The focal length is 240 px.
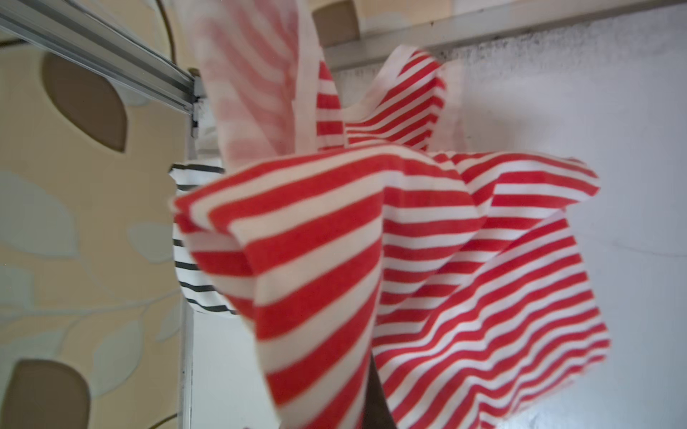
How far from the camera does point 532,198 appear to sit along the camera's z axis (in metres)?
0.108

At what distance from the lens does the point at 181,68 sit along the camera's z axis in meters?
0.288

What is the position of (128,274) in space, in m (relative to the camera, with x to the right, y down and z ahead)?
(-0.241, 0.063, 0.269)

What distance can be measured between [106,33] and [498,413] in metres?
0.408

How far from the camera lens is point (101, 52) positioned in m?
0.225

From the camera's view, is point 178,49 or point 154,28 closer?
point 154,28

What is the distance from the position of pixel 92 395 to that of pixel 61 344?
2.41 inches

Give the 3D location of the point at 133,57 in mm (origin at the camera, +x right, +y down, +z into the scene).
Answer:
(-212, -149, 243)

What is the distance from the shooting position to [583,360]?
0.449 feet

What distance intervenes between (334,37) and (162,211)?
28.0cm

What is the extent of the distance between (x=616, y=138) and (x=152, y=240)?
0.443m

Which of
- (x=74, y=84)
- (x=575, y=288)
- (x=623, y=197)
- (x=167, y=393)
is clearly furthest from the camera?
(x=167, y=393)

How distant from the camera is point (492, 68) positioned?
185 millimetres

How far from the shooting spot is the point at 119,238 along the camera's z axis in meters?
0.262

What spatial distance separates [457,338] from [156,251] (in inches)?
13.35

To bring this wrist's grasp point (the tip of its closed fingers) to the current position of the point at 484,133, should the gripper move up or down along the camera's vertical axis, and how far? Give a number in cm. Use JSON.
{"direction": "up", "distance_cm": 10.9}

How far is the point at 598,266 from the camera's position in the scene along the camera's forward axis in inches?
6.31

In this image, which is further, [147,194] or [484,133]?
[147,194]

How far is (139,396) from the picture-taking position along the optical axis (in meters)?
0.278

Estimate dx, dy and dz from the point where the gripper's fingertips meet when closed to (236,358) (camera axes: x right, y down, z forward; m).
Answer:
(-0.113, 0.094, 0.162)

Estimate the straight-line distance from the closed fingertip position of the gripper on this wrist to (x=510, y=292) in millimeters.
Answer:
100

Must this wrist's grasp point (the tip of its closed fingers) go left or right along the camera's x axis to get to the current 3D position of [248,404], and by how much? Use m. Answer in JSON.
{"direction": "left", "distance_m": 0.098}

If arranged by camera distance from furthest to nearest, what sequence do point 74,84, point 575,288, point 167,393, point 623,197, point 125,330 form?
point 167,393 > point 125,330 > point 74,84 > point 623,197 > point 575,288

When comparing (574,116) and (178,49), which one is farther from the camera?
(178,49)

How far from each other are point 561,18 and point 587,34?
0.022 m

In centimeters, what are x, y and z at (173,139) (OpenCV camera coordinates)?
(-22.3, -9.2, 31.5)

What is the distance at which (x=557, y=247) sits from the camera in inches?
5.25
